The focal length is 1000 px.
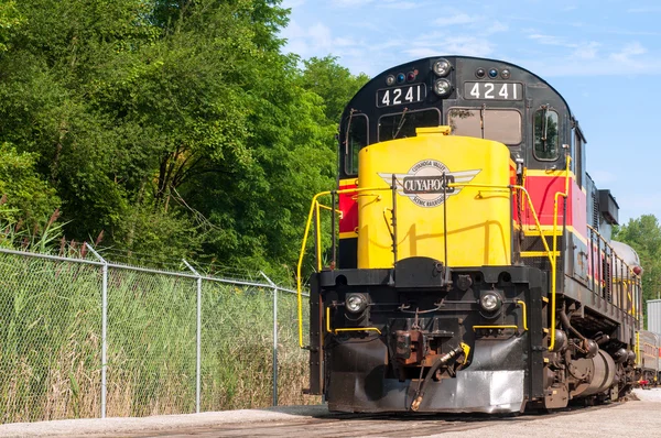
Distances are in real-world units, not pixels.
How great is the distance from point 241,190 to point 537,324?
22.9 m

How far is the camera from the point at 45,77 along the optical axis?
918 inches

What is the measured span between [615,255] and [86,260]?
9.05m

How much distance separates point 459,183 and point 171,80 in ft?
58.1

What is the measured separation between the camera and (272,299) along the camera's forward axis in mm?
16703

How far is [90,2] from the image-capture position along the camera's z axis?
84.0 ft

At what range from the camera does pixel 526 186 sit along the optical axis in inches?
477

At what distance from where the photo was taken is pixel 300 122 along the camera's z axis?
36406 mm

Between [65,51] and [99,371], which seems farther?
[65,51]

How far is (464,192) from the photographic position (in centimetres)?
1140

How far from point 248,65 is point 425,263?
76.9ft

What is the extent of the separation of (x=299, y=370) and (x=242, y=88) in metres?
19.2

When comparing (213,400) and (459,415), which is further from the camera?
(213,400)

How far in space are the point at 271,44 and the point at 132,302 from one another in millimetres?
25767

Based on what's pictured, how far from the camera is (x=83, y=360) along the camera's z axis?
1157 centimetres

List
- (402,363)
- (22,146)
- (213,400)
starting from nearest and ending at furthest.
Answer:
(402,363) → (213,400) → (22,146)

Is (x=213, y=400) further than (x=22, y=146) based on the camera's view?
No

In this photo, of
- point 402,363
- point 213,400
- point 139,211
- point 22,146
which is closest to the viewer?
point 402,363

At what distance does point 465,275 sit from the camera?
1093cm

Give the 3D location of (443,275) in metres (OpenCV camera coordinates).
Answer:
(1.22, 0.62, 10.81)

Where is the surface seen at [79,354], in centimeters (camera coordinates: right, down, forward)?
(-291, 158, 1156)

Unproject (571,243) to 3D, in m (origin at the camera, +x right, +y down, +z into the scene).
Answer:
(2.98, 0.31, 12.32)

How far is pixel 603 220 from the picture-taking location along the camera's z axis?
1883 centimetres
